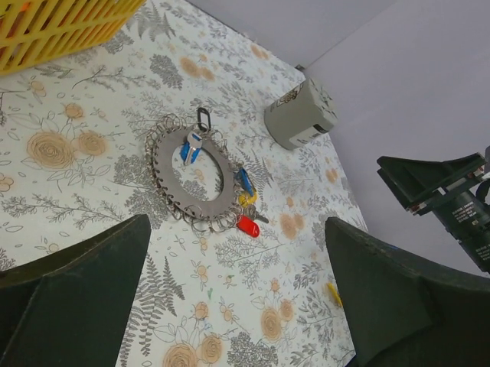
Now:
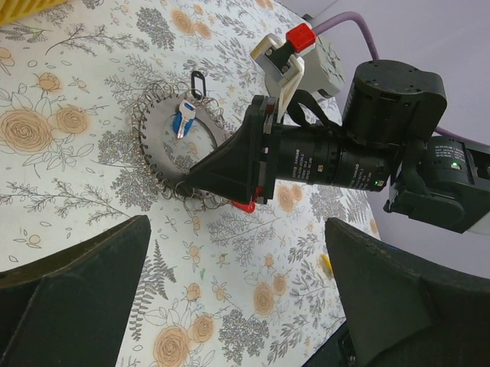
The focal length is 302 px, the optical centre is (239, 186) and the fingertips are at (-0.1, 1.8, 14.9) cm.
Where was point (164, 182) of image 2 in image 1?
[174, 204]
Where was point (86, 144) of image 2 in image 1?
[103, 165]
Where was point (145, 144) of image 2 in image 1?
[157, 169]
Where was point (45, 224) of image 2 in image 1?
[64, 234]
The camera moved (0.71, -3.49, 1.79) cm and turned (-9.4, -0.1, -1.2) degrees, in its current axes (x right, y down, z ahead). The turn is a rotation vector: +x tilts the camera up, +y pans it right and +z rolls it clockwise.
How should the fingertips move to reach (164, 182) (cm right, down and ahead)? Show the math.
Match in image 1: (174, 204)
Lens distortion: small
Corrected for the turn = (174, 204) rotated by (9.4, 0.1, 1.2) degrees = (174, 153)
Parallax in y = 153 - 182 = -29 px
Pixels from centre = 153 - 186 = -33 px
Depth = (focal length * move down - pixels from centre * move ahead) / parallax = (302 * (-3.49) - (-33) * 1.79) / (-29) = (-1053.98 - (-59.07)) / (-29) = -994.91 / (-29) = 34.3 cm
Right of the camera = (x - centre x) * depth / focal length = (164 - 239) * 34.3 / 302 = -8.5 cm
Down from the camera = (y - centre y) * depth / focal length = (182 - 186) * 34.3 / 302 = -0.5 cm
From the fingertips = (right, down, depth) - fingertips = (-8.5, -0.5, 34.3) - (-0.1, 1.8, 14.9) = (-8.4, -2.3, 19.4) cm
If I closed now, would that point be between the fingertips? no
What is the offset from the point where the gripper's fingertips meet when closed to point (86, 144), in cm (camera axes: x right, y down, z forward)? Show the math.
Match in image 1: (103, 165)
Lens distortion: small
Corrected for the turn = (103, 165) rotated by (9.4, 0.1, 1.2) degrees = (101, 111)
Parallax in y = 111 - 144 = -33 px
Pixels from centre = 111 - 186 = -75 px
Depth = (focal length * move down - pixels from centre * move ahead) / parallax = (302 * (-3.49) - (-75) * 1.79) / (-33) = (-1053.98 - (-134.25)) / (-33) = -919.73 / (-33) = 27.9 cm
Right of the camera = (x - centre x) * depth / focal length = (86 - 239) * 27.9 / 302 = -14.1 cm
Down from the camera = (y - centre y) * depth / focal length = (144 - 186) * 27.9 / 302 = -3.9 cm
From the fingertips = (right, down, depth) - fingertips = (-14.1, -3.9, 27.9) - (-0.1, 1.8, 14.9) = (-14.0, -5.7, 13.0) cm
If I closed now, would that point be between the fingertips? no
